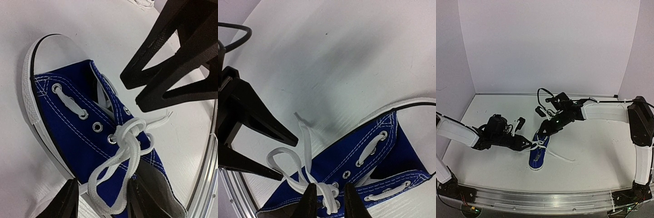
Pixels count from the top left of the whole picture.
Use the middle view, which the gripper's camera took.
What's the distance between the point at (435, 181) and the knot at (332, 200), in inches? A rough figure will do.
Just about 5 in.
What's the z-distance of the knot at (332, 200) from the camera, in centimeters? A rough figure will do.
It's about 12 cm away.
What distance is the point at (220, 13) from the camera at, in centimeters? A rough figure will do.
Its depth is about 35 cm.
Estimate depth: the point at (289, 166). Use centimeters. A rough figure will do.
I'd estimate 23 cm.
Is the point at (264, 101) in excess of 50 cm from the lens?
No
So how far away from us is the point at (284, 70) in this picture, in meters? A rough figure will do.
It's about 0.27 m away.
